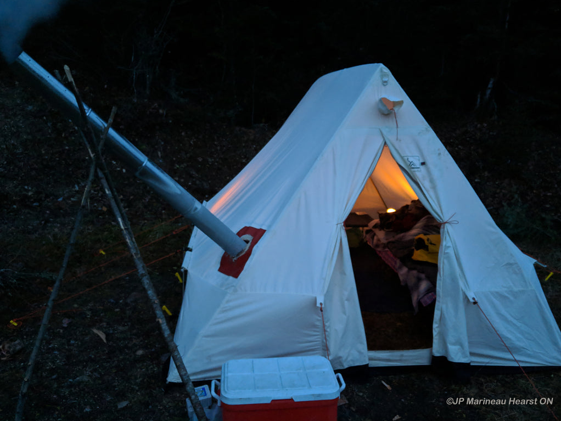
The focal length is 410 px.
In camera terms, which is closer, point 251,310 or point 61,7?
point 251,310

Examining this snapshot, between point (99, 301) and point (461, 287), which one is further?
point (99, 301)

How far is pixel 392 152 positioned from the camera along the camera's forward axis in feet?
12.4

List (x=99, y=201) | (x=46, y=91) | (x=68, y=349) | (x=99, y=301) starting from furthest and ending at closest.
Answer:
1. (x=99, y=201)
2. (x=99, y=301)
3. (x=68, y=349)
4. (x=46, y=91)

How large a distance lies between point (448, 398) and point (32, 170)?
789 cm

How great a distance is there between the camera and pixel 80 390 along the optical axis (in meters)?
3.47

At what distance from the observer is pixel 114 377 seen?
364 centimetres

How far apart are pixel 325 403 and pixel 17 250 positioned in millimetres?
5415

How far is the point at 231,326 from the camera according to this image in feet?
10.9

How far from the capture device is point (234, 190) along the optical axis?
529cm

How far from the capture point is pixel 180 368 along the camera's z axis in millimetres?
2518

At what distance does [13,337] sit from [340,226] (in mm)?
3543

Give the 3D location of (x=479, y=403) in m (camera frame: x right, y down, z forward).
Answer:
(1.62, 1.57, 3.34)

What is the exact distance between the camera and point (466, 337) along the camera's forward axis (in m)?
3.50

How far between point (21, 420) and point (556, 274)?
20.3 feet

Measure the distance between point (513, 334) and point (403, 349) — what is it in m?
0.96

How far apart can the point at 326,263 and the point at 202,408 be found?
1.44 meters

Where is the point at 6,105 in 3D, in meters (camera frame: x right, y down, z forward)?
(-5.81, -2.23, 8.60)

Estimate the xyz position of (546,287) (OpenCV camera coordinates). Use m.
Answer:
(3.42, 0.99, 5.25)

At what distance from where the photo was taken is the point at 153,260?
604 centimetres

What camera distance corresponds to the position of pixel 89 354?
3.96 m

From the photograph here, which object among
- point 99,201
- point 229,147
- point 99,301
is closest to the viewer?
point 99,301

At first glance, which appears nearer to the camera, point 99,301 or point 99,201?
point 99,301
